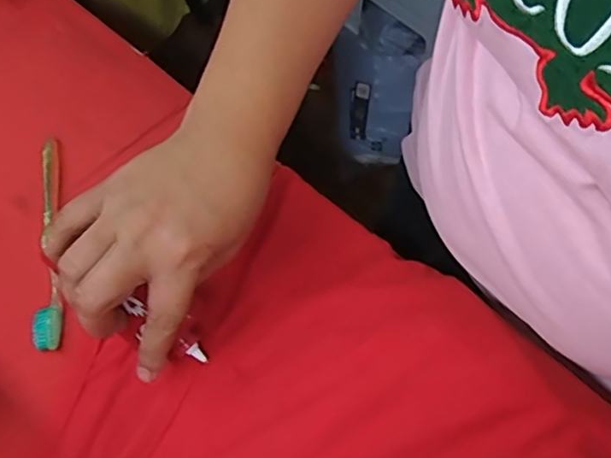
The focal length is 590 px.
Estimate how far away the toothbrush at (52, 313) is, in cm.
44.9
